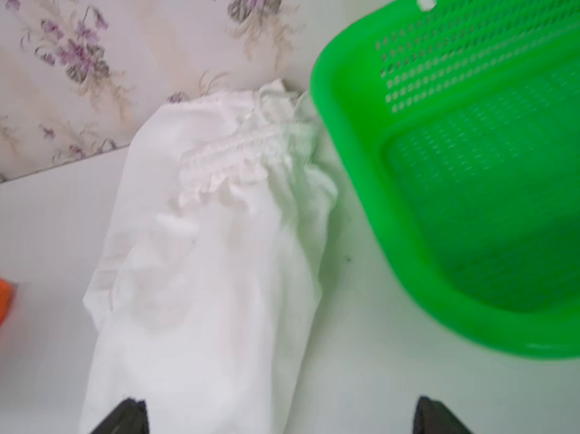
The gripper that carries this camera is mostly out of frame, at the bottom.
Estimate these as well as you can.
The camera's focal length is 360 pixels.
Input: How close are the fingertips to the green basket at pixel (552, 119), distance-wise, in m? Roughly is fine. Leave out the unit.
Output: 0.34
